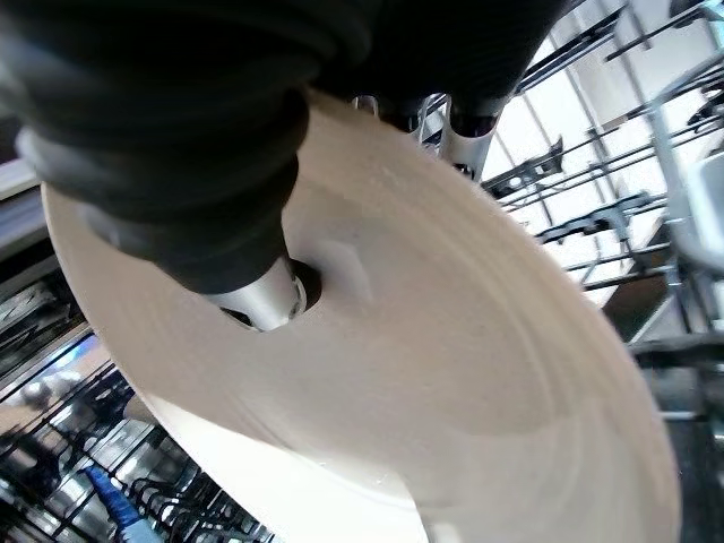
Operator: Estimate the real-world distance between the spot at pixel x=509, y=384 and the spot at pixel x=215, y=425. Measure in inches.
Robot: 6 inches.
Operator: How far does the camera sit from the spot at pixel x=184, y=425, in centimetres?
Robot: 20 centimetres.
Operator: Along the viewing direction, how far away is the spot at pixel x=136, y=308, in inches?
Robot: 6 inches.
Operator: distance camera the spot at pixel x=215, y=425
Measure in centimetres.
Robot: 20 centimetres.
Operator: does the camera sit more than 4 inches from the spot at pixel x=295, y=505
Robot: Yes.
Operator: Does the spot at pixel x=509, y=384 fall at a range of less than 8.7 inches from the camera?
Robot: Yes.
